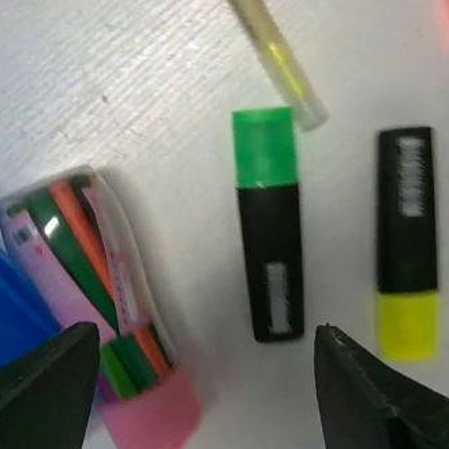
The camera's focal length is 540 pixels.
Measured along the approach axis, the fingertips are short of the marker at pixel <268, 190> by 91 mm.
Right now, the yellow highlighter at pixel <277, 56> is 137 mm from the gripper tips.
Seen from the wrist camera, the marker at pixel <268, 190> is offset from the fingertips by 24 mm to the right.
